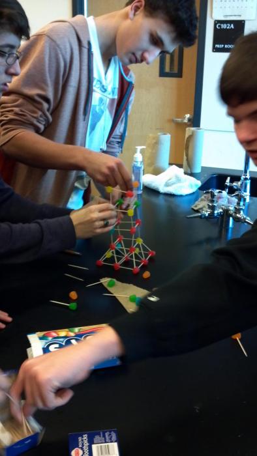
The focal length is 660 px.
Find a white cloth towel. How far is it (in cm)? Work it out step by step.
Position in the image: (171, 182)
Endpoints: (143, 179), (200, 184)
Size in the image = √((200 - 143)² + (184 - 179)²) = 57 px
True size ≈ 21.0 cm
Depth = focal length · true size / size in the image = 660 · 21.0 / 57 = 243.2 cm
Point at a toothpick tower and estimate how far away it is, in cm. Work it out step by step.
Position in the image: (126, 236)
Endpoints: (127, 268), (134, 182)
Size in the image = √((134 - 127)² + (268 - 182)²) = 86 px
True size ≈ 24.2 cm
Depth = focal length · true size / size in the image = 660 · 24.2 / 86 = 185.7 cm
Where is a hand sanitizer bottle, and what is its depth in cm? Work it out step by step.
Position in the image: (138, 169)
Endpoints: (137, 194), (138, 146)
Size in the image = √((138 - 137)² + (194 - 146)²) = 48 px
True size ≈ 16.9 cm
Depth = focal length · true size / size in the image = 660 · 16.9 / 48 = 232.4 cm
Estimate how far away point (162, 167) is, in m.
2.524
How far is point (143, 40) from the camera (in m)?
2.009
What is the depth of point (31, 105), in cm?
196.1
